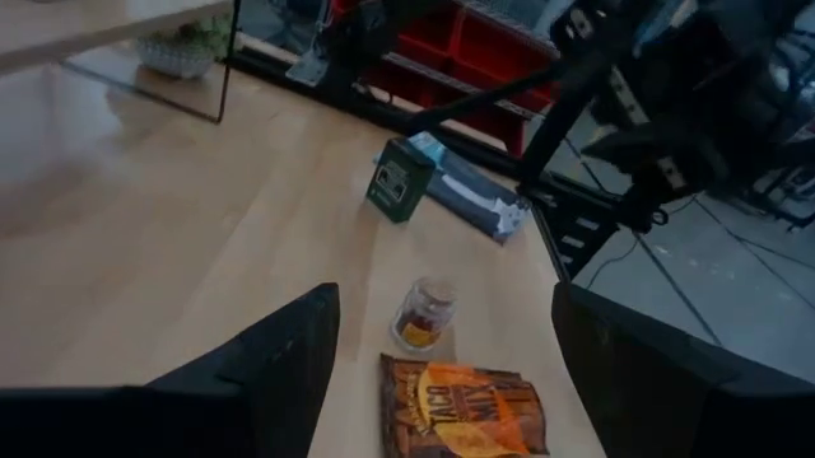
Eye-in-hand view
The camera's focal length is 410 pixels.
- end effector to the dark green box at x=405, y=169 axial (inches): 13.9
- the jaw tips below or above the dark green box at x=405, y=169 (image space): below
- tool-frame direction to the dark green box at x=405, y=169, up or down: down
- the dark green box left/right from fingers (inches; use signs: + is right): -0.7
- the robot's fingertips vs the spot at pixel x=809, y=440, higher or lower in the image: higher
